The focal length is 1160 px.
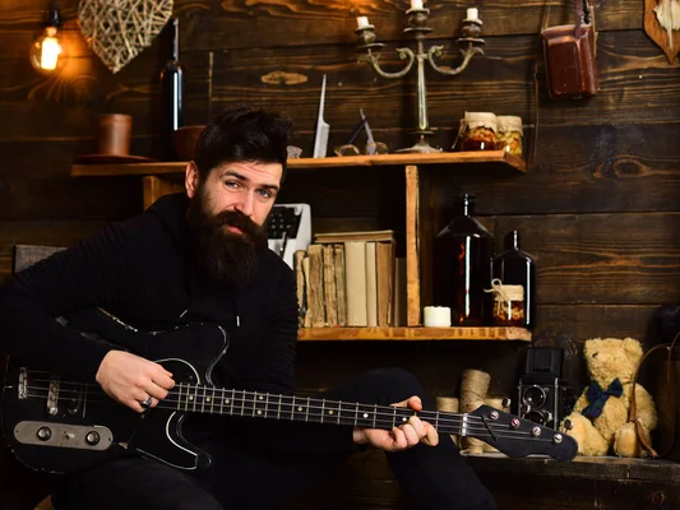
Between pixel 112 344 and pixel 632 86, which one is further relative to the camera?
pixel 632 86

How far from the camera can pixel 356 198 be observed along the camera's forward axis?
131 inches

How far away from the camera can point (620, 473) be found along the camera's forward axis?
8.70 ft

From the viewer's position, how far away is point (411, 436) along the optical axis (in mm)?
2160

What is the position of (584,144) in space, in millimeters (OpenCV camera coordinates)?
(665, -299, 3163)

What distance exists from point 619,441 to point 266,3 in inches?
62.9

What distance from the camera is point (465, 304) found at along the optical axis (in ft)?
10.0

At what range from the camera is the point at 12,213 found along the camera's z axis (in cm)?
356

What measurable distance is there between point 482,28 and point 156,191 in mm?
1018

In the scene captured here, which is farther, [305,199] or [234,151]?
[305,199]

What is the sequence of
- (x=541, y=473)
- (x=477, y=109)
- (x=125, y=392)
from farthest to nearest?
1. (x=477, y=109)
2. (x=541, y=473)
3. (x=125, y=392)

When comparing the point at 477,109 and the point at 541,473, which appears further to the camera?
the point at 477,109

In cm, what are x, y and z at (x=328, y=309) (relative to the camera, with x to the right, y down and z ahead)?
(-3, 14, 310)

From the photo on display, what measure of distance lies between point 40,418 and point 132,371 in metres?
0.25

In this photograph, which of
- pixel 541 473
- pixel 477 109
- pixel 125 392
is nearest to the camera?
pixel 125 392

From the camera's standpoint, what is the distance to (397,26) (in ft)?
10.8

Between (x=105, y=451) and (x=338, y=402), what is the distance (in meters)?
0.47

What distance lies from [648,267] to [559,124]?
455 millimetres

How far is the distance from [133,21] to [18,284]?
1.33 metres

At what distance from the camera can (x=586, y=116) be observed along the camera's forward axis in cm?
317

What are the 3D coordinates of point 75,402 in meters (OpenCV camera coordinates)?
(-0.53, 0.29, 2.32)

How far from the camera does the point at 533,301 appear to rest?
3.12m

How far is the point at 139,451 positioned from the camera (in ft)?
7.45
